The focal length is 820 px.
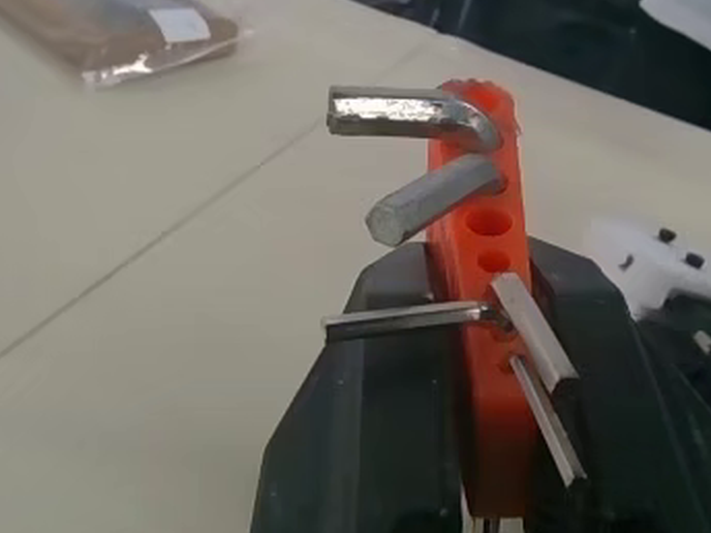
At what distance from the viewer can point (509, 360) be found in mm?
71

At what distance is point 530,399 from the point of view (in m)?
0.068

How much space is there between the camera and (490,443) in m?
0.068

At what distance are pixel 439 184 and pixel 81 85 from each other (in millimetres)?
498

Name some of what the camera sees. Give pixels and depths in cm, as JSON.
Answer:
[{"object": "hex key holder", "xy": [495, 412], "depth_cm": 6.8}]

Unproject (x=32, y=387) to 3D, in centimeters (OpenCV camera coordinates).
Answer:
(-12.6, 4.7, 32.9)

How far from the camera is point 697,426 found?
2.50 inches

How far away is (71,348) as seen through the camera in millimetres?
348

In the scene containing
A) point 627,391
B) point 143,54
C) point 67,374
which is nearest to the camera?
point 627,391

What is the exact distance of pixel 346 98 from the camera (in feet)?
0.263

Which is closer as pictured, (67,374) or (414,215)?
(414,215)

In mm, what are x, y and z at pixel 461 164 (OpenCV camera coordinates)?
(11, -10, 79)

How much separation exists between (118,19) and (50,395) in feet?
1.041

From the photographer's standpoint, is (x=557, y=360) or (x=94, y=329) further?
(x=94, y=329)

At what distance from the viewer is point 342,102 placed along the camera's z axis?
80 mm

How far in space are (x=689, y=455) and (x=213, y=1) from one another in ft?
2.278

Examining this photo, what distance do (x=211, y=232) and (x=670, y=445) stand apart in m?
0.381

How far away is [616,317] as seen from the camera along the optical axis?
0.073 m
